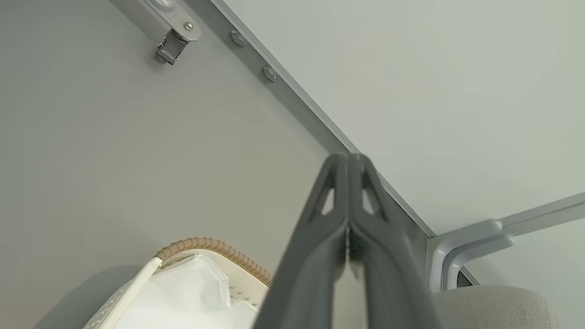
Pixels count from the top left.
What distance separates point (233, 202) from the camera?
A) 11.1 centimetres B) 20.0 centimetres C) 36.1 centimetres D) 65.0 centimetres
D
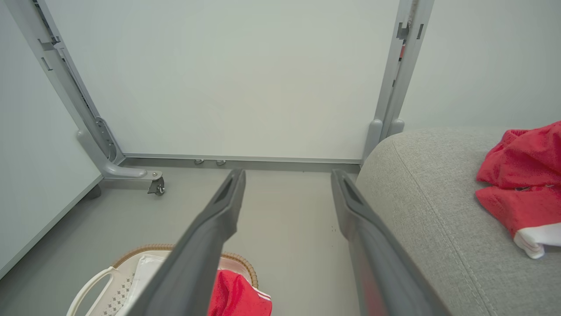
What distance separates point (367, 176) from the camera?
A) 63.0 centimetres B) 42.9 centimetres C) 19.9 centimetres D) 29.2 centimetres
B
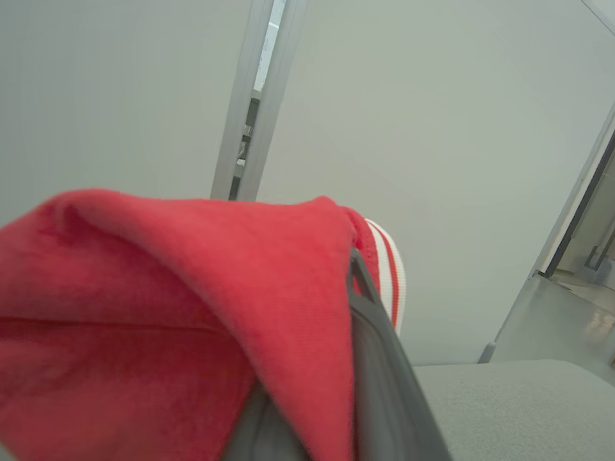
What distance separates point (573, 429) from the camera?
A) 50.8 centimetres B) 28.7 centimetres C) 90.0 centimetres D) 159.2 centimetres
A
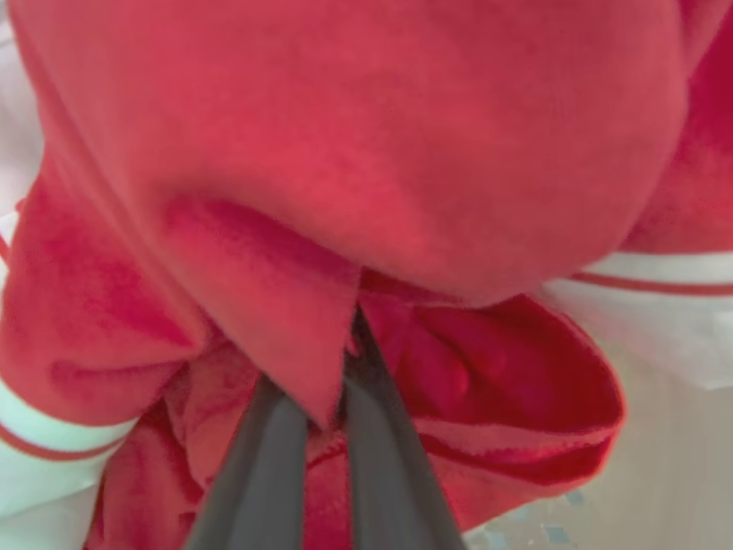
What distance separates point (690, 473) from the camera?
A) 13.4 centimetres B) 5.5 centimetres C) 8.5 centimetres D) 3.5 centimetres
A
